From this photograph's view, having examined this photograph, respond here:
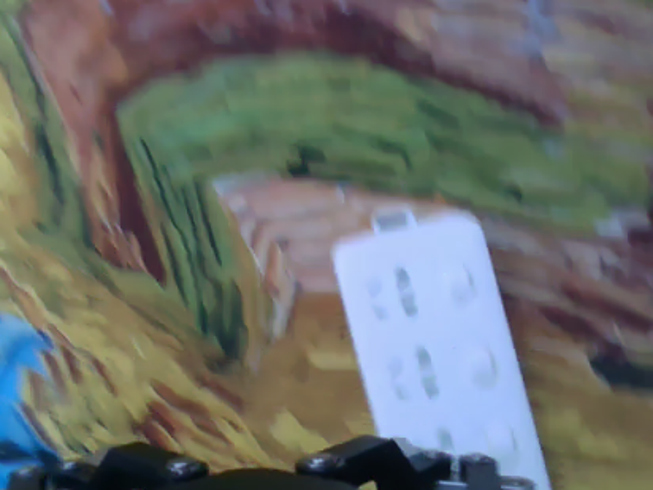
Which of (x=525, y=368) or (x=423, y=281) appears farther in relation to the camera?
(x=525, y=368)

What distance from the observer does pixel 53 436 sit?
0.37m

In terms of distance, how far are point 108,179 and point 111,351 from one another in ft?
0.30

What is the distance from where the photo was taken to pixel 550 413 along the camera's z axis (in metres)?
0.39

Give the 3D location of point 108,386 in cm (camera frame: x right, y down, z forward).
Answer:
(-11.5, 7.5, 37.1)

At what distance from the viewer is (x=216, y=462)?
37.4cm

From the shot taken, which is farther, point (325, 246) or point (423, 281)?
point (325, 246)

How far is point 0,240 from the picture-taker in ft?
1.21

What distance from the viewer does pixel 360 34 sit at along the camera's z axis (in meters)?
0.38

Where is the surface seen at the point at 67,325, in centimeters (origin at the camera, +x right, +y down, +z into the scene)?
(-13.7, 4.3, 37.0)

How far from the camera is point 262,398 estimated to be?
1.232 ft

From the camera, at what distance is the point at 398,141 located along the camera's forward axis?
0.38m

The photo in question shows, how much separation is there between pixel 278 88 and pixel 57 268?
151mm

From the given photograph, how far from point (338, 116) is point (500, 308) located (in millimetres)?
127

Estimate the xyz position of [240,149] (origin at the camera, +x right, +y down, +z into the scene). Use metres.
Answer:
(-0.046, -0.050, 0.375)

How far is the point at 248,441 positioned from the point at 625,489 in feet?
0.65

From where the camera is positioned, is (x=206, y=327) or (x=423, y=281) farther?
(x=206, y=327)

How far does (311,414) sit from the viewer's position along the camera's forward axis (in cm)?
37.7

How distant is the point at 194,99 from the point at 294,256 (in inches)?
3.87

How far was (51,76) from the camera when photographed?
37.0 cm

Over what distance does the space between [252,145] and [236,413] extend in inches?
5.58
